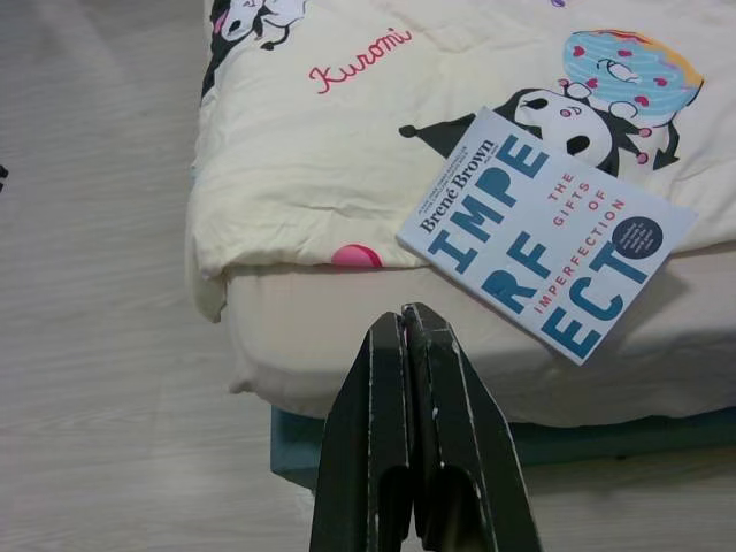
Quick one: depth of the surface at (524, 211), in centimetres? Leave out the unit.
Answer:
40.8
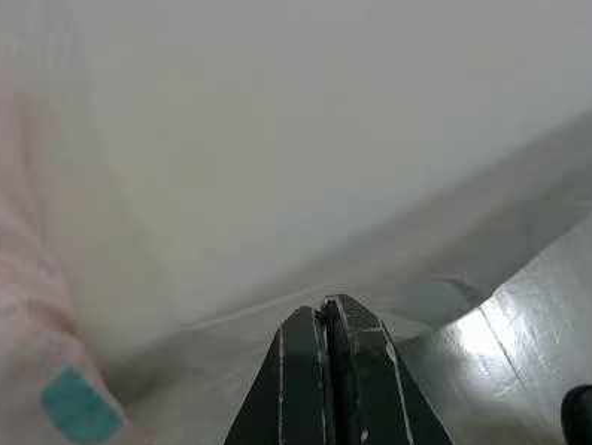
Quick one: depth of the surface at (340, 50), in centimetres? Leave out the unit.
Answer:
29.2
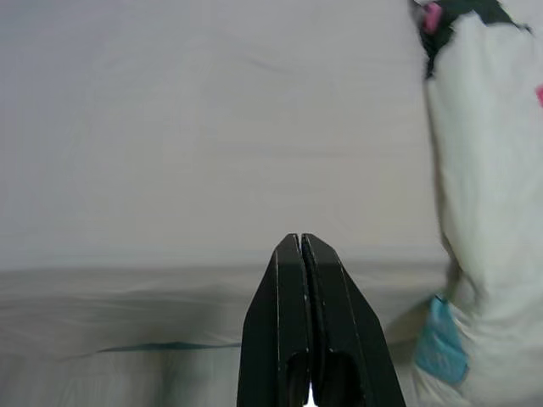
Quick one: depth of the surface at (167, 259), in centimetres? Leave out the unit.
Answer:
31.2
